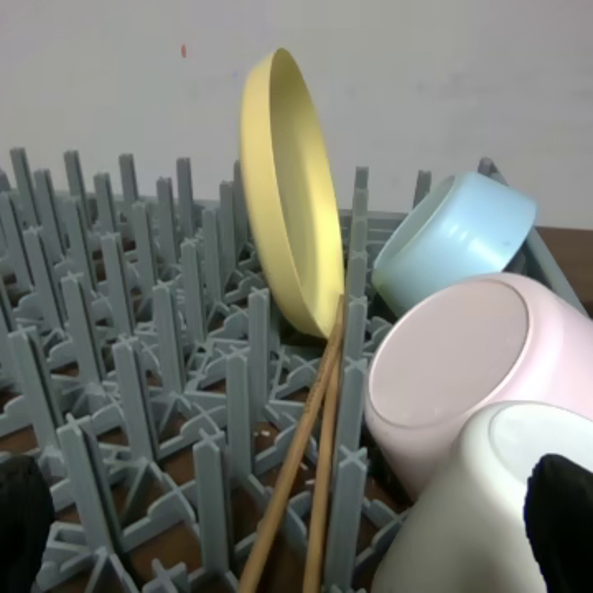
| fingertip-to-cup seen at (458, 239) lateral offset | right: 4.1 inches |
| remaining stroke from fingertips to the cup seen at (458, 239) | 8.7 inches |
